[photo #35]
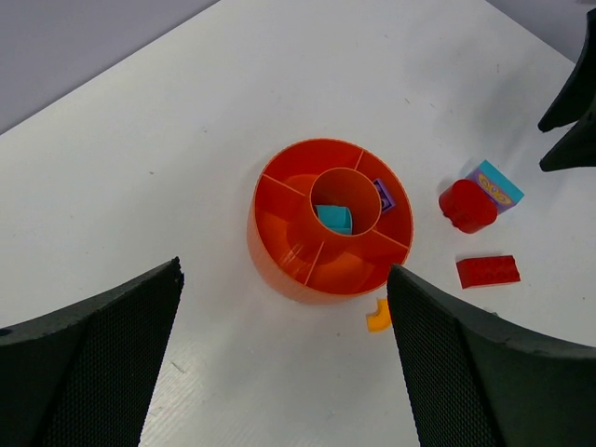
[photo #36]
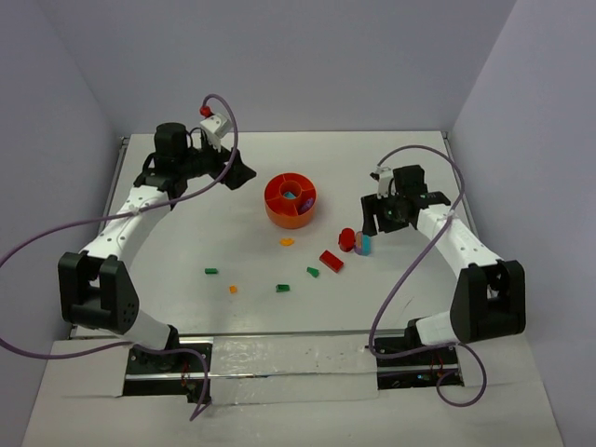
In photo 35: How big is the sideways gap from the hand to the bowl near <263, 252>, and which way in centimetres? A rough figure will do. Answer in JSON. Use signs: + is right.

{"right_cm": -2}

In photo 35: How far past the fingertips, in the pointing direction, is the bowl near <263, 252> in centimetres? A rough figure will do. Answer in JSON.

{"answer_cm": 9}

